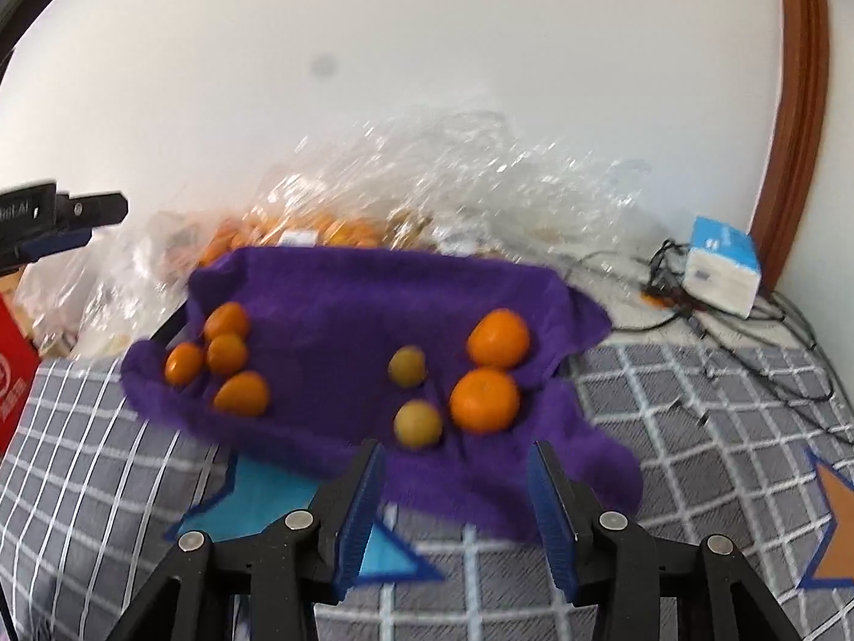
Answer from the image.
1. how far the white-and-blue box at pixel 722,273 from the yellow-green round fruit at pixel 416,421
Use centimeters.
34.8 cm
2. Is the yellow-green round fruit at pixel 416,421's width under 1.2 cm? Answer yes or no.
no
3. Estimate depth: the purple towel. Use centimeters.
31.3 cm
